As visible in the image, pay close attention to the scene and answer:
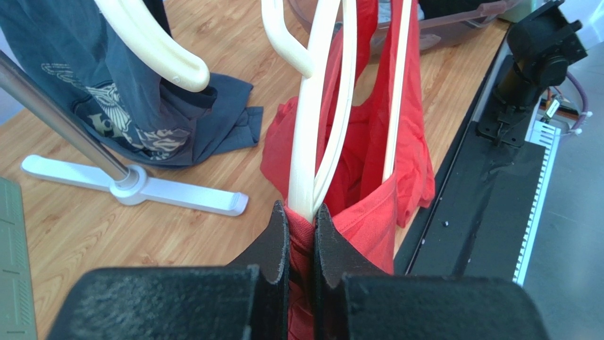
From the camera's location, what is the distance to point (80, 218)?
458 mm

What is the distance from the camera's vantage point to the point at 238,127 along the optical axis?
1.659 ft

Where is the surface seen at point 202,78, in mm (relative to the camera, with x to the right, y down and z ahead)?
(-36, -32, 105)

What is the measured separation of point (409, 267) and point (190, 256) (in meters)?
0.298

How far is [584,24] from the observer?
366 mm

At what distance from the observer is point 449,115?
0.514 meters

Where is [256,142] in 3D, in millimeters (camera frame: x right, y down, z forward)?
(-81, -50, 498)

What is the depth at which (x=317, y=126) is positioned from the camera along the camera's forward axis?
0.414 ft

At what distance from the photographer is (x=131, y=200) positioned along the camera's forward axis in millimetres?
450

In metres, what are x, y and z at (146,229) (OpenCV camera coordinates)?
(-0.233, 0.083, 0.445)

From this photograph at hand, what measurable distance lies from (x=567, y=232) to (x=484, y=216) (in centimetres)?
10.9

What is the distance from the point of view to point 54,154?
1.689 ft

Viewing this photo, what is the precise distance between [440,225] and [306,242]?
1.253ft

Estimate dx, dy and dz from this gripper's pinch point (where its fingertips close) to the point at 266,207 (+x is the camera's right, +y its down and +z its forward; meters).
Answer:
(-0.057, 0.031, 0.304)

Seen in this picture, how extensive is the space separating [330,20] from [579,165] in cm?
52.3

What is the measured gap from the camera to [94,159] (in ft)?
1.257

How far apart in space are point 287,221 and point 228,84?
0.462 metres

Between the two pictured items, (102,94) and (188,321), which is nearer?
(188,321)

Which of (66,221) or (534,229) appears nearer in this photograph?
(534,229)

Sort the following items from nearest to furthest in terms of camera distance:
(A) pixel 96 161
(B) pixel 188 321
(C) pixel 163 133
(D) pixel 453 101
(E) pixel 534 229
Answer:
(B) pixel 188 321 → (C) pixel 163 133 → (A) pixel 96 161 → (E) pixel 534 229 → (D) pixel 453 101

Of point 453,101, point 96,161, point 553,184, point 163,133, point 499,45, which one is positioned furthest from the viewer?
point 499,45

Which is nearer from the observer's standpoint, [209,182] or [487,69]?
[209,182]

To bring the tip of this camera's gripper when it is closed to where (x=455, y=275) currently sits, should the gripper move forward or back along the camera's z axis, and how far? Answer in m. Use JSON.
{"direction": "back", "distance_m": 0.116}

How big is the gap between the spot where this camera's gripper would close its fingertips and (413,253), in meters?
0.313

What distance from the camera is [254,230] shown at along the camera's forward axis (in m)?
0.437

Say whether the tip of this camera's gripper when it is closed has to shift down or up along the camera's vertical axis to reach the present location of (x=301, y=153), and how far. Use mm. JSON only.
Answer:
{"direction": "up", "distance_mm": 27}

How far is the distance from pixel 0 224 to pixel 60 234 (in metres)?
0.067
